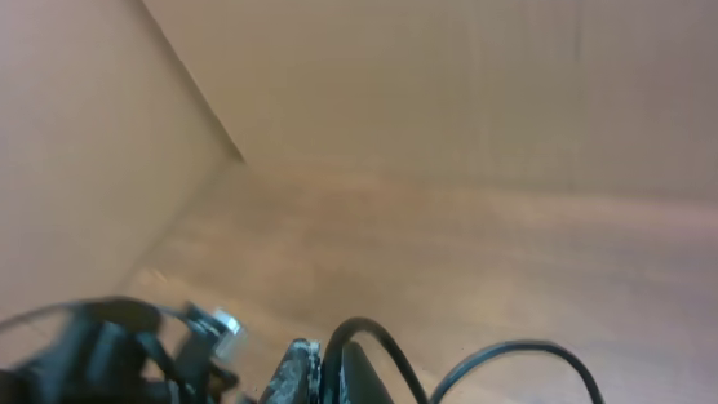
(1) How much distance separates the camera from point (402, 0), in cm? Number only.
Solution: 62.1
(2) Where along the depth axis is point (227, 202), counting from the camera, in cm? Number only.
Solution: 106.3
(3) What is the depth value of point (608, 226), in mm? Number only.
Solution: 654
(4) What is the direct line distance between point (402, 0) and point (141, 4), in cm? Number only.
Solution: 66.1
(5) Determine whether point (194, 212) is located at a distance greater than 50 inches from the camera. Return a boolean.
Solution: False
